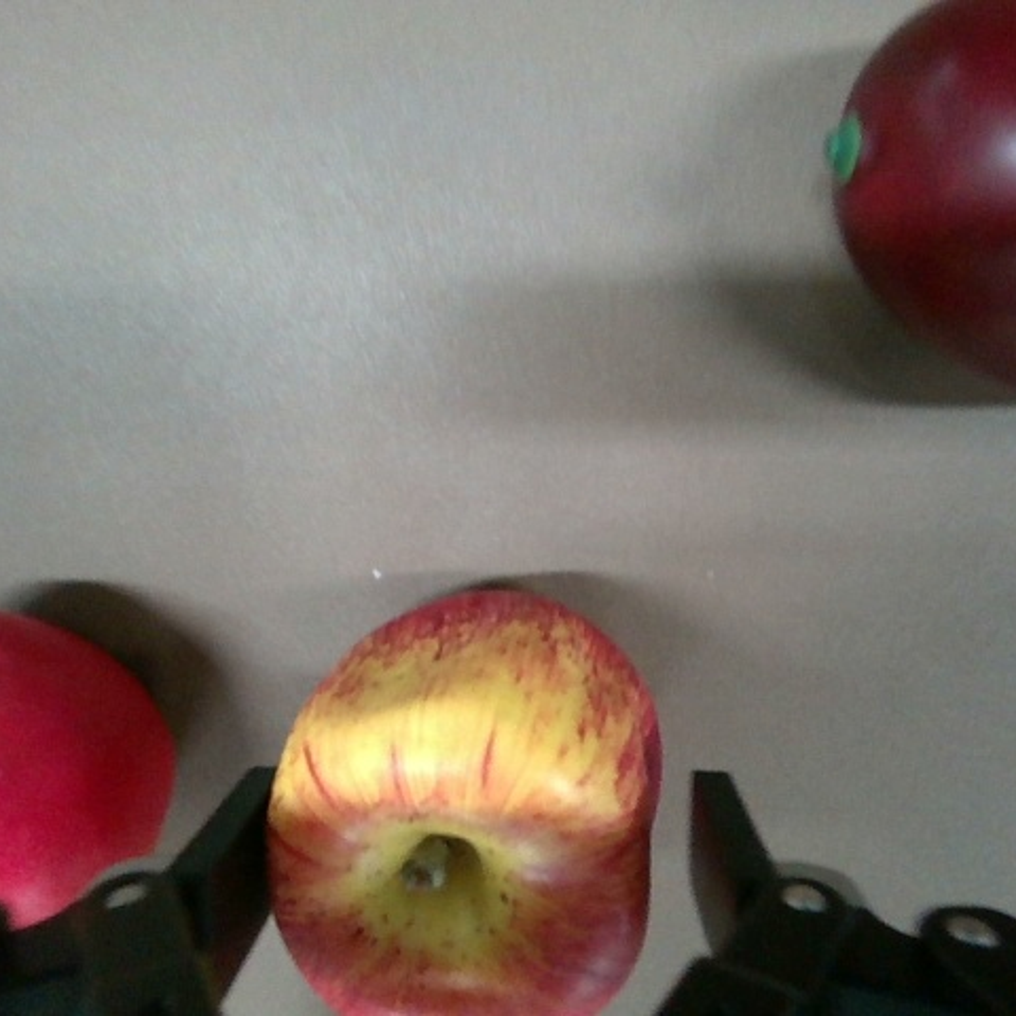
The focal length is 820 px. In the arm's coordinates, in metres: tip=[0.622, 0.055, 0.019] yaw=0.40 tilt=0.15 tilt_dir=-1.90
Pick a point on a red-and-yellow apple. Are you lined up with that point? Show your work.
Red-and-yellow apple: at (466, 832)
Going straight down, the gripper lands at: (488, 827)
Offset right in the image ~ 0.003 m
Offset up in the image ~ 0.022 m
Image right, in the arm's axes = (cos(yaw), sin(yaw)) = (cos(0.40), sin(0.40)) = (0.921, 0.389)
Image up, in the arm's axes = (-sin(yaw), cos(yaw)) = (-0.389, 0.921)
Move = offset right * image right + offset up * image up = 0.003 * (0.921, 0.389) + 0.022 * (-0.389, 0.921) = (-0.006, 0.021) m
New position = tip + move = (0.622, 0.055) + (-0.006, 0.021) = (0.616, 0.076) m
Distance to move = sqrt((-0.006)**2 + 0.021**2) = 0.022 m
Lined up (within 0.02 m)? 0.022 >= 0.02, so no
